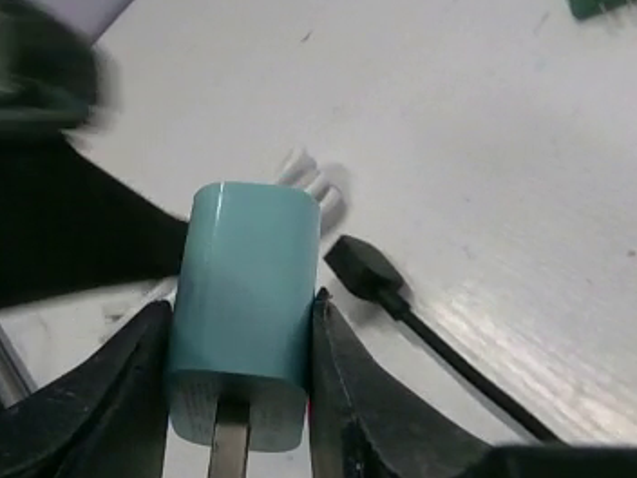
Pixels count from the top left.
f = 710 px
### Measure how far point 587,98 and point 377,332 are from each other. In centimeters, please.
About 16.8 cm.

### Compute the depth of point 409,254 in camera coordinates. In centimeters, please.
About 39.2 cm.

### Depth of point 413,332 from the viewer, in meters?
About 0.352 m.

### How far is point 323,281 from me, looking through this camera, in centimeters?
About 41.1 cm.

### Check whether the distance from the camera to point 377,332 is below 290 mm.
Nope.

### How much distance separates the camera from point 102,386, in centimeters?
About 9.4 cm.

